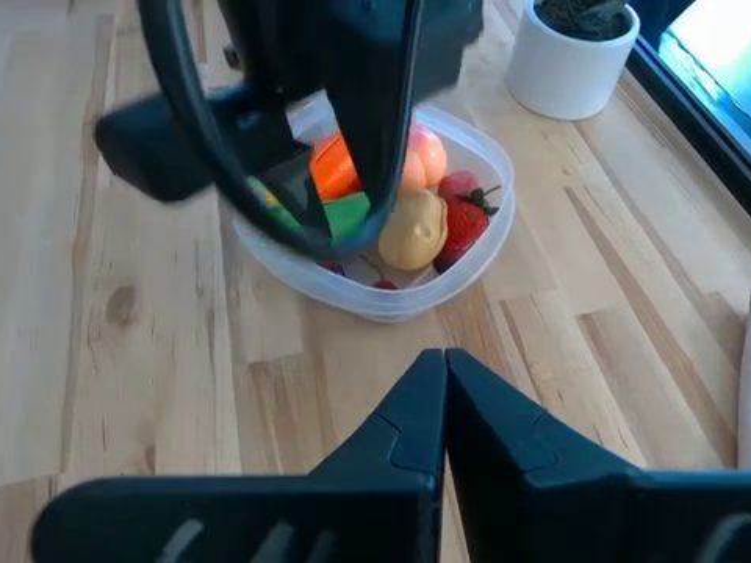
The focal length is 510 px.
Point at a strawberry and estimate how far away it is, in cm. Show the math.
Location: (459, 182)
Edge pixels: (439, 186), (478, 180)
Span in pixels = sqrt((478 - 439)^2 + (186 - 180)^2) = 39 px
Real span: about 3.0 cm
Distance = focal length * real span / span in pixels = 510 * 3.0 / 39 = 39.2 cm
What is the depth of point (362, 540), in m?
0.036
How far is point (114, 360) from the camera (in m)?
0.306
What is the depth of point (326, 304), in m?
0.342
